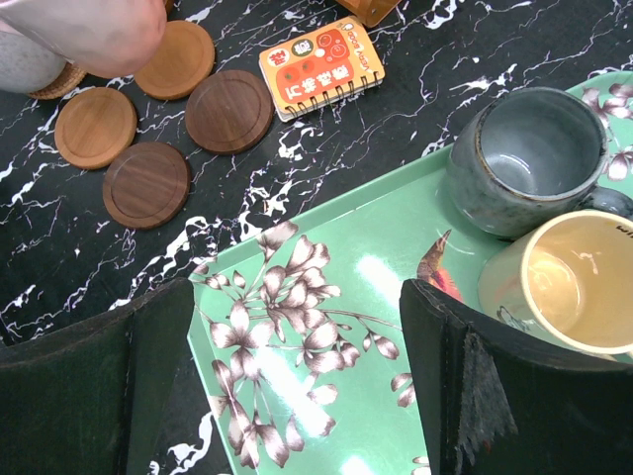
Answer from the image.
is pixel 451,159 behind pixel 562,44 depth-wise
No
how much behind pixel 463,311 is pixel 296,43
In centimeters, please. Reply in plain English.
Pixel 296,43 is 27.4 centimetres farther back.
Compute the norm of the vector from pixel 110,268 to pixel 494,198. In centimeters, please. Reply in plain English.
Roughly 33.7 centimetres.
